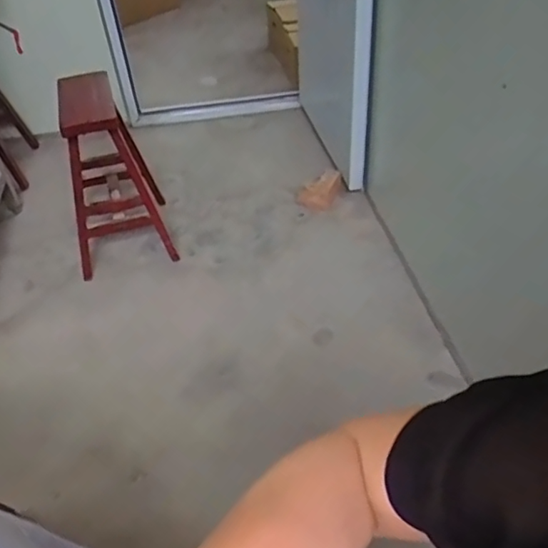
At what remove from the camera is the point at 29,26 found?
211.4cm

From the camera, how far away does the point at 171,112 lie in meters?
2.451

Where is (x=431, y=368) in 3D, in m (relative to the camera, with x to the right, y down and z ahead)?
(0.431, 0.259, 1.522)

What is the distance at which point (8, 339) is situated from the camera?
1624 mm

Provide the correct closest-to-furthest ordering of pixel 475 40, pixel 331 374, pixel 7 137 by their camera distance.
pixel 475 40
pixel 331 374
pixel 7 137

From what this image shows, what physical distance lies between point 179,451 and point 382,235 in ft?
3.231

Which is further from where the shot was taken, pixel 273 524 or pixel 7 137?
pixel 7 137

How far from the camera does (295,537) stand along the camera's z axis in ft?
0.935

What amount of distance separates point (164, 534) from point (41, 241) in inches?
43.69

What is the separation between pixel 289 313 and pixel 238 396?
287 millimetres

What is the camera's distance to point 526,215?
0.540 metres

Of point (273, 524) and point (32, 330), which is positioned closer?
point (273, 524)

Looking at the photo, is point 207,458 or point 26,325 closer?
point 207,458

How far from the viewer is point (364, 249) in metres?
1.883

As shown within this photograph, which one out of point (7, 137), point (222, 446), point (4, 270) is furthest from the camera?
point (7, 137)

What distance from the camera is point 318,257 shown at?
2012 mm

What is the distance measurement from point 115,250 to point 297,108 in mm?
992

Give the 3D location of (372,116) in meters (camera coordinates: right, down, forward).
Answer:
(0.283, -0.454, 1.606)

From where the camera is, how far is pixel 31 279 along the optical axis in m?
1.794

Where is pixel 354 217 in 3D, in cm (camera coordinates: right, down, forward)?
(27.2, -19.0, 186.6)

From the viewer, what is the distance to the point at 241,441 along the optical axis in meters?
1.145

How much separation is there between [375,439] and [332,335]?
1.293 metres

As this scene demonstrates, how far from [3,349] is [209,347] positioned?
22.89 inches
